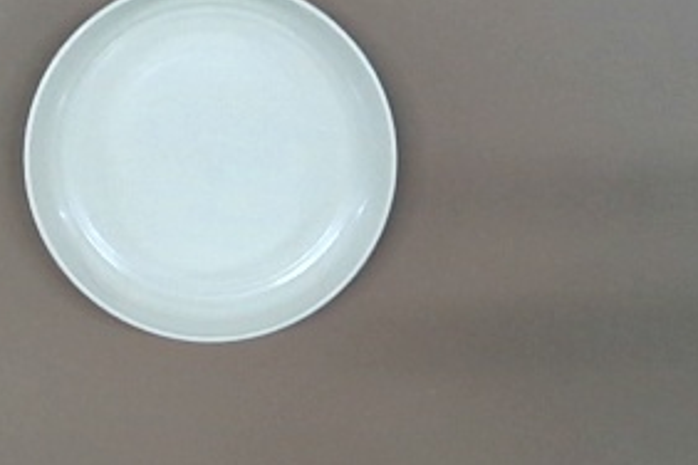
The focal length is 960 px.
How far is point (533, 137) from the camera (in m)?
0.53
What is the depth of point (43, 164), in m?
0.51
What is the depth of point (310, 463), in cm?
58.2
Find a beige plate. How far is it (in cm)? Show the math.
Position in the image: (214, 157)
Opposite edges: (23, 159), (397, 159)
Size in the image = 397 - 23 = 374 px
Real size ≈ 19.9 cm
Depth = focal length × real size / size in the image = 960 × 19.9 / 374 = 51.1 cm
